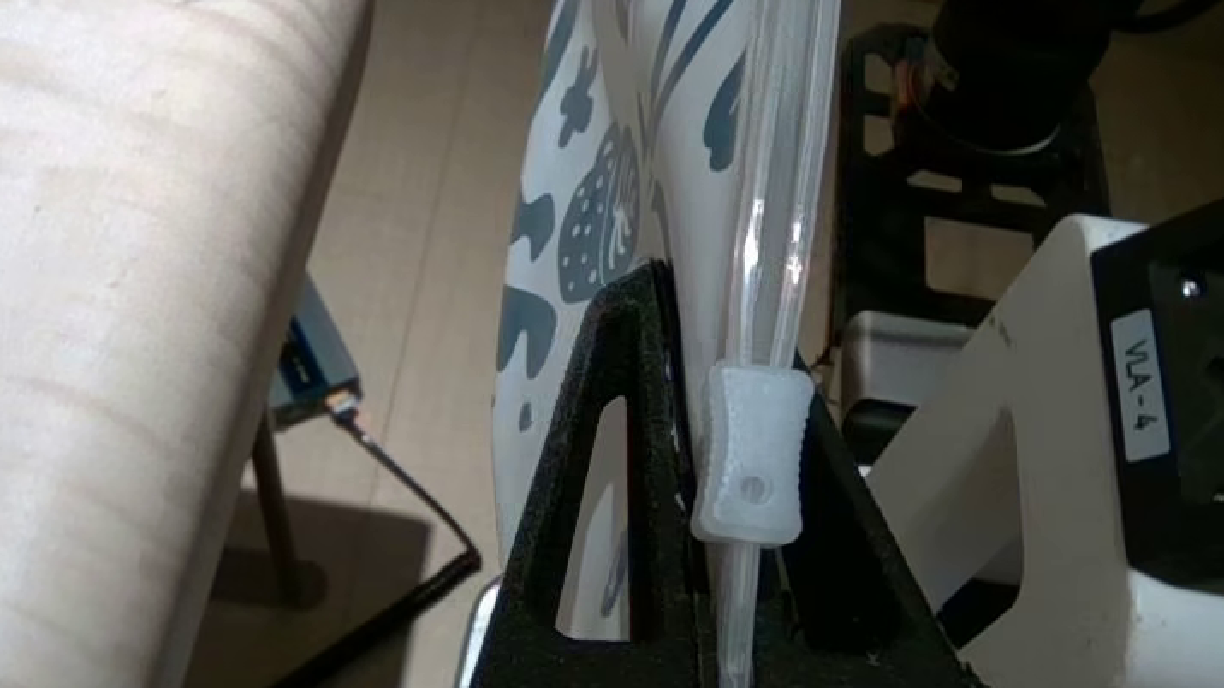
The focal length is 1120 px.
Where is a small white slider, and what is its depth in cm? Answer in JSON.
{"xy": [752, 481], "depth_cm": 9.1}
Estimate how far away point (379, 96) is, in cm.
134.1
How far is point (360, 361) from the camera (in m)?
1.15
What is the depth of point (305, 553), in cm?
102.1
